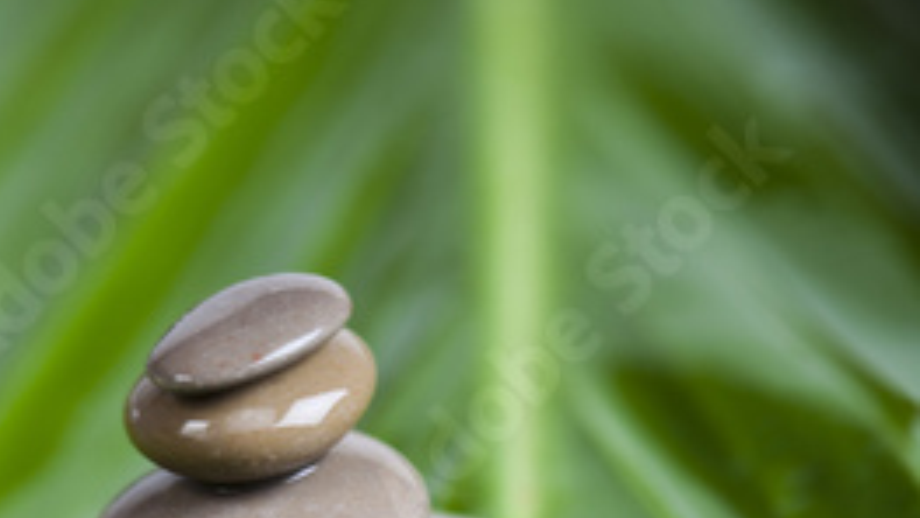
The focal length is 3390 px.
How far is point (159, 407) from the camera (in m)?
0.446
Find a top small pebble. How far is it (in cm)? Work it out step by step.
Location: (250, 334)
Opposite edges: (148, 372), (344, 292)
Size in pixels = √((344 - 148)² + (372 - 292)²) = 212 px
Physical size ≈ 2.8 cm
Depth = focal length · physical size / size in pixels = 3390 · 2.8 / 212 = 44.8 cm
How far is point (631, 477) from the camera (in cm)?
51.3
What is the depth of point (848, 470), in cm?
51.6
